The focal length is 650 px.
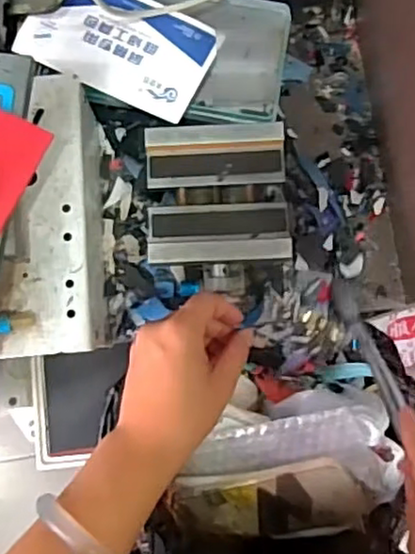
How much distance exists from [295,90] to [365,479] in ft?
1.07

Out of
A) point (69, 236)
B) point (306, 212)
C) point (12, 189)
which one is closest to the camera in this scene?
point (12, 189)

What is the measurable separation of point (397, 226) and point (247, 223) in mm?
134

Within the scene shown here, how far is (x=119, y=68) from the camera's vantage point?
0.47 meters

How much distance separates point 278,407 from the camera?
58.8 centimetres

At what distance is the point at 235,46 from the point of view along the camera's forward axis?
0.51 metres

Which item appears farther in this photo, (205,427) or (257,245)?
(257,245)

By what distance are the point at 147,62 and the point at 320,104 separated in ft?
0.52

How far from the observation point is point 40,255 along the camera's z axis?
43.7 centimetres

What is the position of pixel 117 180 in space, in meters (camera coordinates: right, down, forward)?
(-0.073, -0.079, 0.524)

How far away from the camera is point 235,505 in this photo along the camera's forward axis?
580mm

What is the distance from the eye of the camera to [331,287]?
1.672 ft

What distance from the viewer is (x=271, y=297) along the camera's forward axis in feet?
1.67

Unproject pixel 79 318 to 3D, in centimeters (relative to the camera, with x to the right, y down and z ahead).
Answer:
(-8.5, 2.7, 43.2)

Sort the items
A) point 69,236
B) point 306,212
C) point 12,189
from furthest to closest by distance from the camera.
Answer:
point 306,212
point 69,236
point 12,189

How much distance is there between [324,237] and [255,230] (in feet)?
0.25

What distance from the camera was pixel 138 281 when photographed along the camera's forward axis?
1.671ft

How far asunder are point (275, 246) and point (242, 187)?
0.05 metres

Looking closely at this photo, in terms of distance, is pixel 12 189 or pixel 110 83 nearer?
pixel 12 189

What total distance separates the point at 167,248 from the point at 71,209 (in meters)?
0.07

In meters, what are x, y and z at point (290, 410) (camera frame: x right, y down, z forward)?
(0.073, 0.117, 0.580)

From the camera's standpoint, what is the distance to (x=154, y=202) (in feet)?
1.72

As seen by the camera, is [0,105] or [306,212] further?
[306,212]
